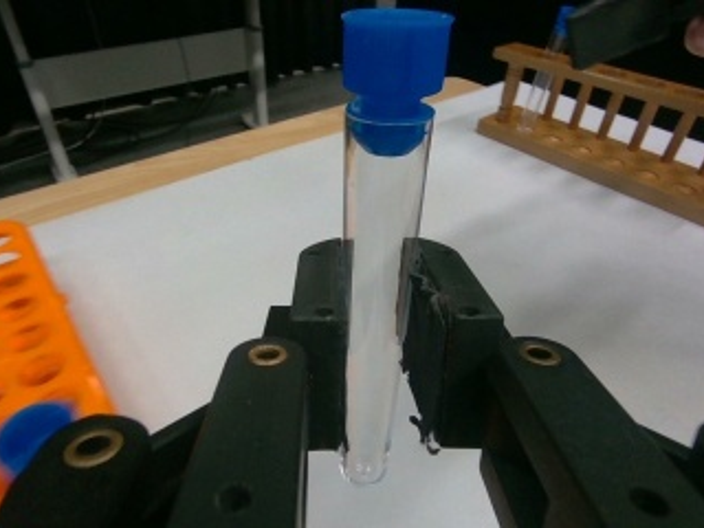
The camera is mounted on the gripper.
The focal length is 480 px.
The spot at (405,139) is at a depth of 67 millimetres.
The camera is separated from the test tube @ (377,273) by 78 millimetres.
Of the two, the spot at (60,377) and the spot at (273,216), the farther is the spot at (273,216).
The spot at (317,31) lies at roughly 2392 millimetres from the camera.
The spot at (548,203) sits 408 millimetres from the camera.
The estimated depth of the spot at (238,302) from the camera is 297 millimetres.
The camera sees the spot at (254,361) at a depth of 69 millimetres.
